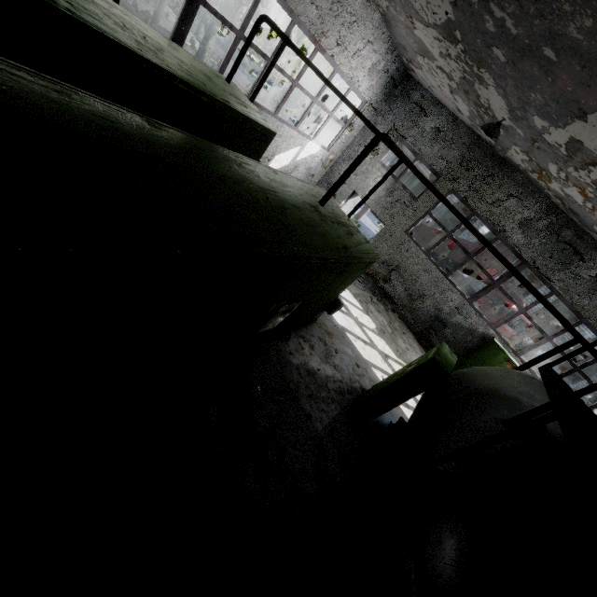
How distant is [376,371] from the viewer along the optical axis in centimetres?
923

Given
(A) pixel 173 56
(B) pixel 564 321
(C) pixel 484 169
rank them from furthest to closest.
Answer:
1. (C) pixel 484 169
2. (B) pixel 564 321
3. (A) pixel 173 56

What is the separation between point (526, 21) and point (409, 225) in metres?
8.85

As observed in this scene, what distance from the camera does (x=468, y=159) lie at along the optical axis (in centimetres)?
1174

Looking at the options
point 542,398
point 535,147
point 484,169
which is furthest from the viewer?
point 484,169

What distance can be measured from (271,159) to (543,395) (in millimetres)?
11439

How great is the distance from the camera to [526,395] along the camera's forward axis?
17.0 ft

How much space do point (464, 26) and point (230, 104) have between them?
502 centimetres

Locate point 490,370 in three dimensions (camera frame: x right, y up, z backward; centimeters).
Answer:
(406, -153, -632)

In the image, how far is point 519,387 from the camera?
5465 mm

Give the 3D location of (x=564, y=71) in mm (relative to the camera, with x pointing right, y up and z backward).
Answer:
(4207, 3588, -4715)

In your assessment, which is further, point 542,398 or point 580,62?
point 542,398

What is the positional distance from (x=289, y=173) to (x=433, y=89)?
6.40m

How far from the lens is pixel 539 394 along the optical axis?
5.30 meters

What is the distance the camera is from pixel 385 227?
13789mm

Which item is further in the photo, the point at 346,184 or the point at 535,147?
the point at 346,184

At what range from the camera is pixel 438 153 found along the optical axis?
40.3 feet

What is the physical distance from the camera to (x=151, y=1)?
2336 centimetres

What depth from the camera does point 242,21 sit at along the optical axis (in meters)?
7.61

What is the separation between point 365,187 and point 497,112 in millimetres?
6341

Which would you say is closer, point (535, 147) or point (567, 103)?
point (567, 103)

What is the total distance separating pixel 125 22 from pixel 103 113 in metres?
3.74

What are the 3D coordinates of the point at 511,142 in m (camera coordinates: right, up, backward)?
(6.55, 4.80, -9.17)
